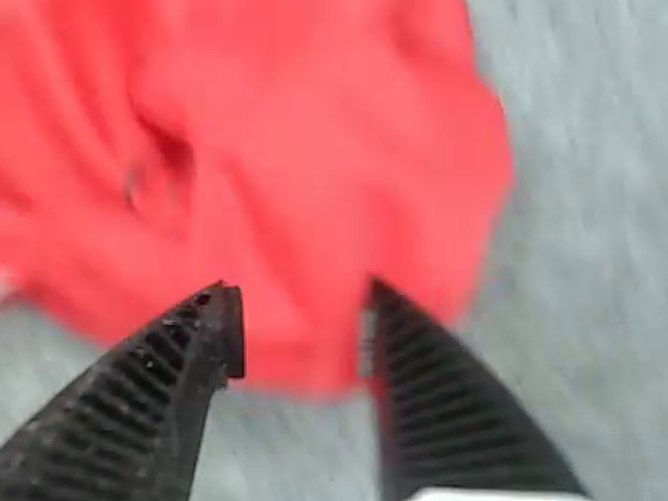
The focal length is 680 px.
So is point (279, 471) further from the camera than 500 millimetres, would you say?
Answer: No.
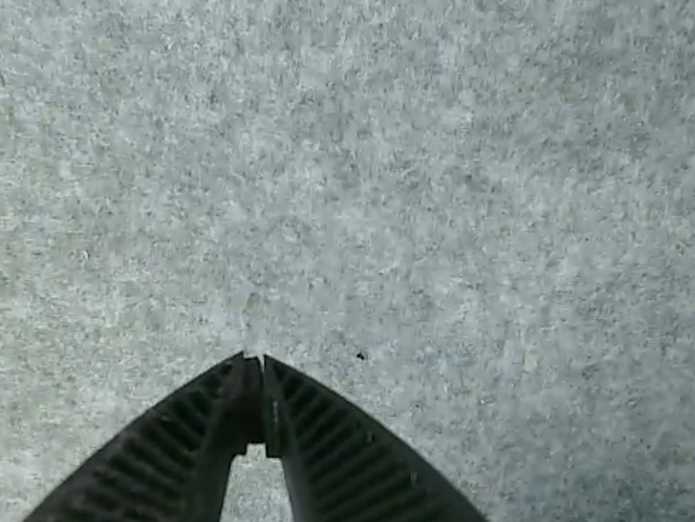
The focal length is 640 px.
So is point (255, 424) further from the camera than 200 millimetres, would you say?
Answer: No.
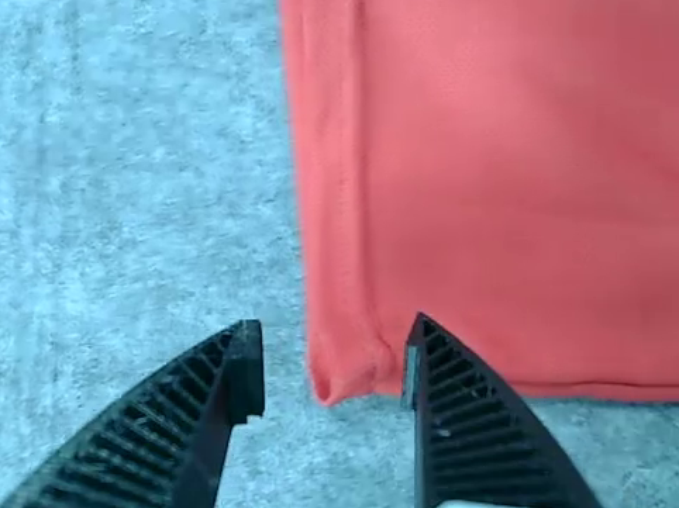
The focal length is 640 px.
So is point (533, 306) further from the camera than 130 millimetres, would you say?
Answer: Yes.
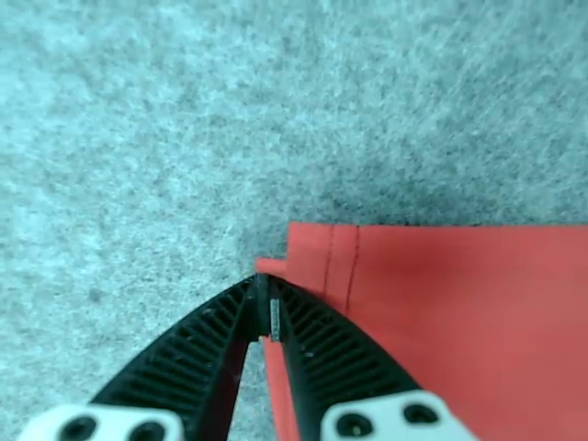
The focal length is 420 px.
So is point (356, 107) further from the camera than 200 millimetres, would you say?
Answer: No.
